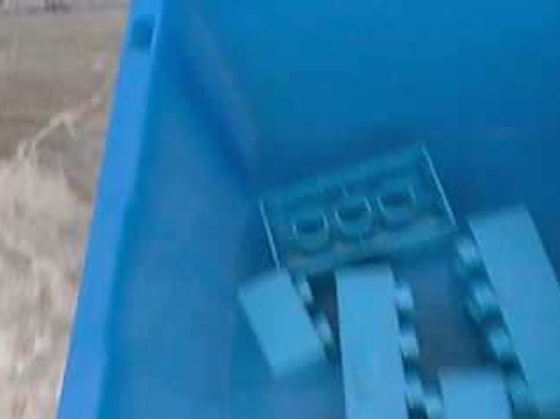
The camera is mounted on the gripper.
Operator: In image pixels, stepping by dx = x of the light blue lego near <381, 205> minus x of the blue brick near <518, 305> moves you which way, left or right?
Robot: left
Operator: Treating the picture as a map oriented with south at the top, which is further south: the blue brick near <518, 305> or the light blue lego near <381, 205>?
Robot: the light blue lego
Operator: If the image were flipped top-to-bottom, would the blue brick near <518, 305> lie to the left or right of the light blue lego near <381, 205>?
Robot: right
